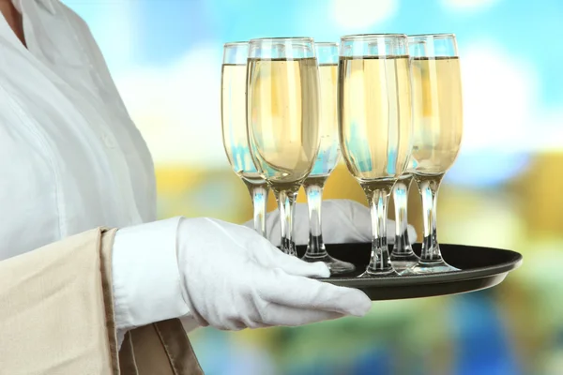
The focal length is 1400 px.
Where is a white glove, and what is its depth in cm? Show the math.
Pixel: (254, 280)
Edge pixels: (179, 256), (363, 314)
Size in pixels = sqrt((363 - 179)^2 + (314 - 256)^2) = 193 px
Real size: about 15.5 cm
Depth = focal length * real size / size in pixels = 1400 * 15.5 / 193 = 112.4 cm
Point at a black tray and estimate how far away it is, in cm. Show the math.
Pixel: (427, 285)
Edge pixels: (299, 255), (521, 262)
Size in pixels = sqrt((521 - 299)^2 + (262 - 255)^2) = 222 px
Real size: about 18.4 cm
Depth = focal length * real size / size in pixels = 1400 * 18.4 / 222 = 116.0 cm
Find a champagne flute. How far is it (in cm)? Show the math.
Pixel: (374, 126)
Edge pixels: (372, 36), (380, 274)
Size in pixels = sqrt((380 - 372)^2 + (274 - 36)^2) = 238 px
Real size: about 19.3 cm
Depth = focal length * real size / size in pixels = 1400 * 19.3 / 238 = 113.5 cm
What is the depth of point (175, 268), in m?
1.132
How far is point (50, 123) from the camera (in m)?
1.388
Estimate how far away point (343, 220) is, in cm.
140.8
